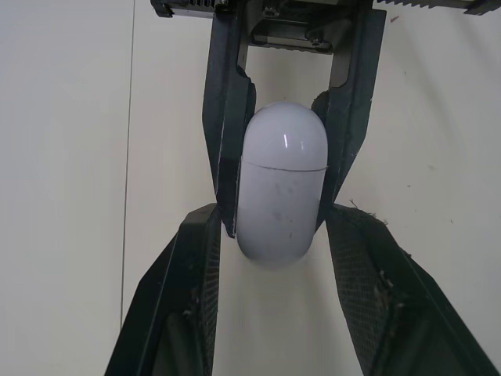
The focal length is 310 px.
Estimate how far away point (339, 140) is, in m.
0.091
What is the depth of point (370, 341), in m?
0.067
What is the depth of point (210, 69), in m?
0.093
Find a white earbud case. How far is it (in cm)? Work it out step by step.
Position in the image: (282, 188)
Opposite edges: (267, 262), (293, 103)
Span in the image = √((293 - 267)² + (262 - 103)²) = 161 px
Real span ≈ 4.4 cm
Distance from the camera = focal length · real span / span in the image = 310 · 4.4 / 161 = 8.5 cm
